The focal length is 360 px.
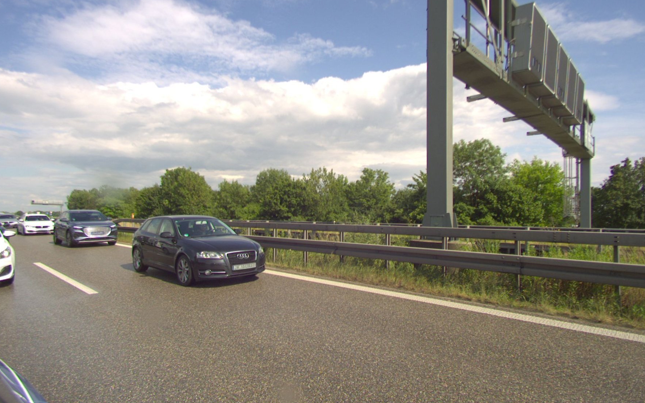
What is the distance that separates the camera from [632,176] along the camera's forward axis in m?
33.0

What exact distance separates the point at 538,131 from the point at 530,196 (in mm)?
18705

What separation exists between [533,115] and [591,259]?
387 inches

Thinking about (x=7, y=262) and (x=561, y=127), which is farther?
(x=561, y=127)

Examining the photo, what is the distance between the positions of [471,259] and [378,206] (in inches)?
1354

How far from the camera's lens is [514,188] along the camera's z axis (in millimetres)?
32473

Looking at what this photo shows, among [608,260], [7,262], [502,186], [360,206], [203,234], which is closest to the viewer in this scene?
[608,260]

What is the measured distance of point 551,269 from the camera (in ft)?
18.9

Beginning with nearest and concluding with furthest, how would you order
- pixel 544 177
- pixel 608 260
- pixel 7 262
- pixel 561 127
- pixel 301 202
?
pixel 608 260 → pixel 7 262 → pixel 561 127 → pixel 544 177 → pixel 301 202

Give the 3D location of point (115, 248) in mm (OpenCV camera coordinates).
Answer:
(-8544, 1909, 14630)

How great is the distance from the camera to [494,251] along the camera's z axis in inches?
283

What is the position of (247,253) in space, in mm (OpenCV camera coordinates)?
(-1623, 1097, 7757)

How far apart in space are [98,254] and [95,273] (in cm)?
479

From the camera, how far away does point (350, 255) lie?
8.35 m

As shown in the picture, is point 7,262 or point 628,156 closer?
point 7,262

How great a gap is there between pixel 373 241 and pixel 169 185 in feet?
251

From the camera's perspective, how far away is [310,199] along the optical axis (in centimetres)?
4615

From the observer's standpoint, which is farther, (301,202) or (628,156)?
(301,202)

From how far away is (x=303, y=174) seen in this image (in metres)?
48.5

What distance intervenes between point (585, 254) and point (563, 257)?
1.02ft

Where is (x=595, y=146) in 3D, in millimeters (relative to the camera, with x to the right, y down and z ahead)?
(14523, -2837, 19914)

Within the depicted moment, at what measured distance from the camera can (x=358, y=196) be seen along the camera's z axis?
45.7 meters

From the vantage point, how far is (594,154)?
74.3ft
